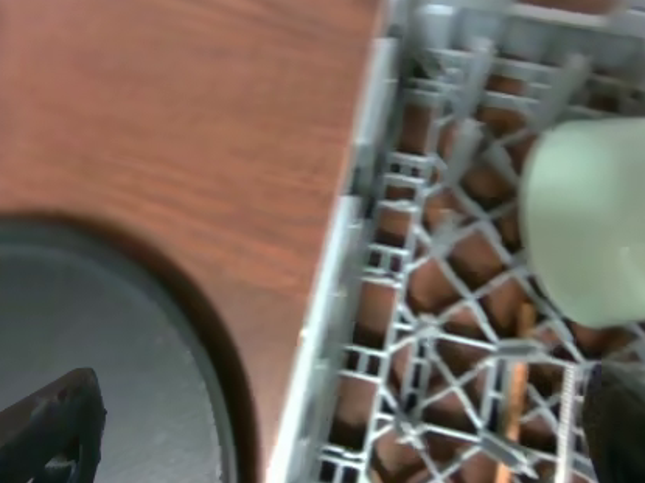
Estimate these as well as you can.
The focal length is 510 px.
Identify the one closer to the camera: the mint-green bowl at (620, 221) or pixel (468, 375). Weighing the mint-green bowl at (620, 221) against pixel (468, 375) for camera distance, the nearer is the mint-green bowl at (620, 221).
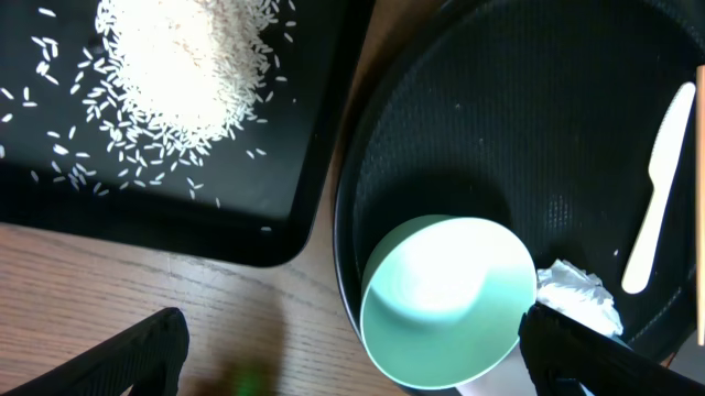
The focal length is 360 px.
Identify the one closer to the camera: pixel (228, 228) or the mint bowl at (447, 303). Weighing pixel (228, 228) against the mint bowl at (447, 303) for camera distance, the nearer is pixel (228, 228).
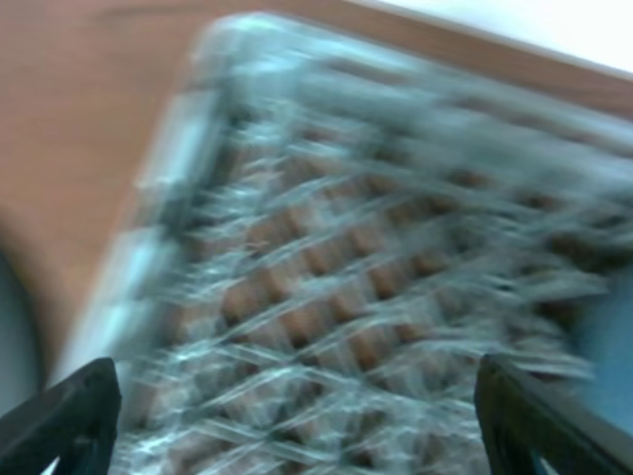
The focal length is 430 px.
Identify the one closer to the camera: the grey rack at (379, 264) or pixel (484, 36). Weighing the grey rack at (379, 264) against pixel (484, 36) for camera distance, the nearer is the grey rack at (379, 264).
